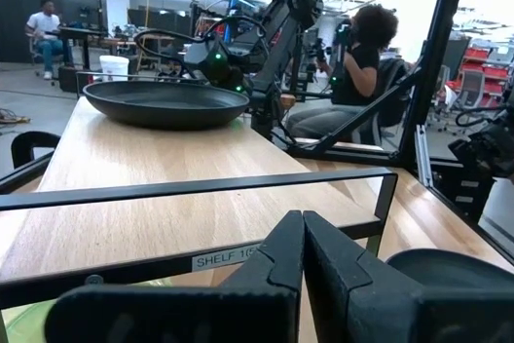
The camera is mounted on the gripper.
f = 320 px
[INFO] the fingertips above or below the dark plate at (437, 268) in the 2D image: Above
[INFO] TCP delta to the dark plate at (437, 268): Right: 19.0 cm, down: 19.3 cm, forward: 23.1 cm
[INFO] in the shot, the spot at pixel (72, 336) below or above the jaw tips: Below
